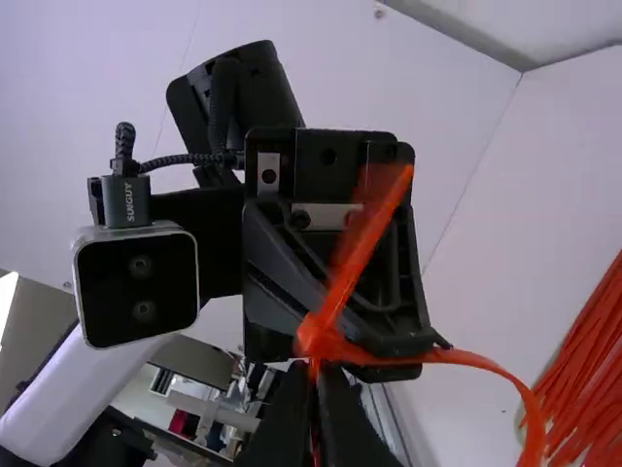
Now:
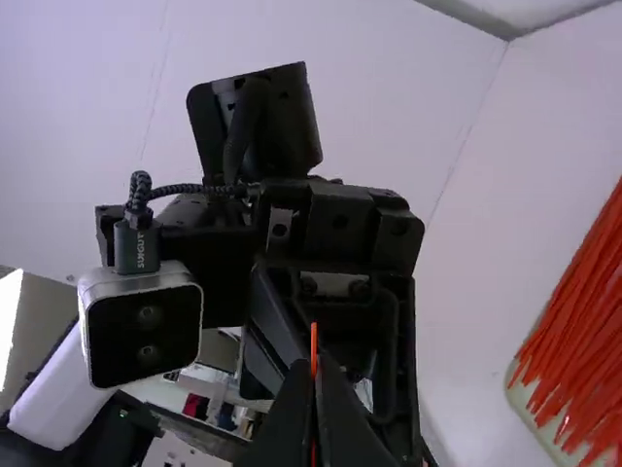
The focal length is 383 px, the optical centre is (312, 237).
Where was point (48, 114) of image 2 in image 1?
[58, 119]
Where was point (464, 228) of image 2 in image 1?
[472, 256]
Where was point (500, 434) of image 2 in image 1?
out of view
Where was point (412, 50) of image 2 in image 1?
[426, 75]
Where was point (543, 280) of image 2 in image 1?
[558, 316]
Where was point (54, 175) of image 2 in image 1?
[59, 181]
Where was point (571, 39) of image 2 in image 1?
[589, 73]
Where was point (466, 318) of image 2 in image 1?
[473, 350]
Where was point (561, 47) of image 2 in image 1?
[577, 80]
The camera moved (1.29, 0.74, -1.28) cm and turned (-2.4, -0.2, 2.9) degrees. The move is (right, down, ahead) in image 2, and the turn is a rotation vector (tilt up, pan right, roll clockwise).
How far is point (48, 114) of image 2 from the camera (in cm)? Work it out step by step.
In image 1: (58, 119)
Lens distortion: small
With the camera's turn undone = (58, 119) rotated by (2.4, 0.2, -2.9) degrees = (50, 115)
Shift in x = 50 - 48 = 2 px, too small to triangulate
Estimated depth ≈ 70.7 cm
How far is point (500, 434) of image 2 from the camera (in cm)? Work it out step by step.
In image 1: out of view, so can't triangulate
Estimated depth ≈ 44.5 cm
